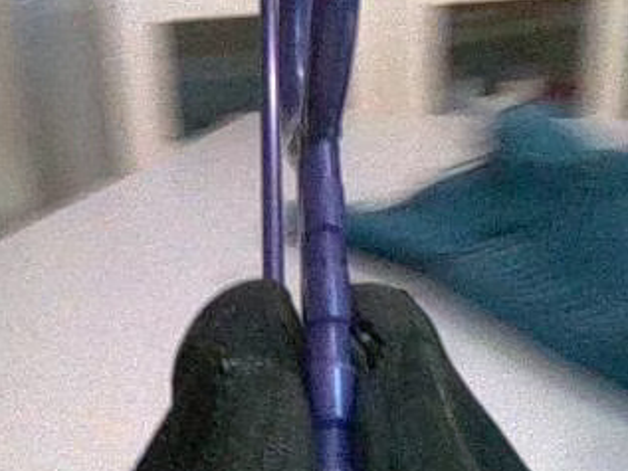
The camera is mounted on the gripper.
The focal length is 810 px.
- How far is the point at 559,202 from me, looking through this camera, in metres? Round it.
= 0.40
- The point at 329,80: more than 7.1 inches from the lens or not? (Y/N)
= N
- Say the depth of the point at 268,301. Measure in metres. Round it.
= 0.08
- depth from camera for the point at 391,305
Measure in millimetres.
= 86
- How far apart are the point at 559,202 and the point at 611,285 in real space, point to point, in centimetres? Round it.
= 8
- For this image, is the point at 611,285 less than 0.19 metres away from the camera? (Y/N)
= N
